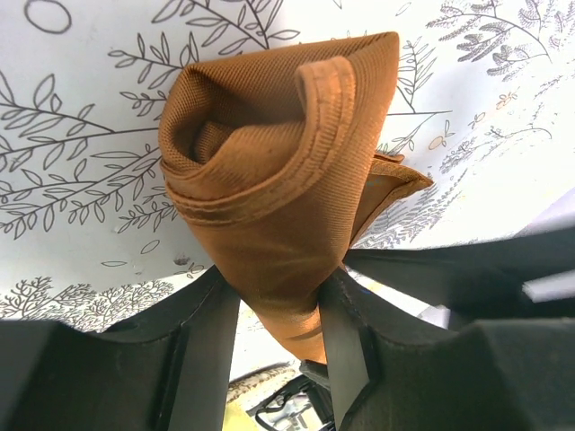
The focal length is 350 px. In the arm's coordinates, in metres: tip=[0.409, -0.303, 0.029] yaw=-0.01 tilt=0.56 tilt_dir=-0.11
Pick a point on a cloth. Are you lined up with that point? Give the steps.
Cloth: pixel (270, 132)
Where the gripper would land: (277, 261)
Gap right in the picture ≈ -0.007 m
Gap up in the picture ≈ 0.078 m
Picture right, in the arm's axes = (cos(yaw), sin(yaw)) = (cos(-0.01), sin(-0.01)) = (1.000, -0.010)
Picture up, in the arm's axes = (-sin(yaw), cos(yaw)) = (0.010, 1.000)
Move = gap right × picture right + gap up × picture up = -0.007 × (1.000, -0.010) + 0.078 × (0.010, 1.000) = (-0.006, 0.078) m
Goal = tip + move = (0.409, -0.303) + (-0.006, 0.078) = (0.403, -0.225) m
Distance to move = √((-0.006)² + 0.078²) = 0.078 m
Lined up (within 0.02 m)? 0.078 ≥ 0.02, so no
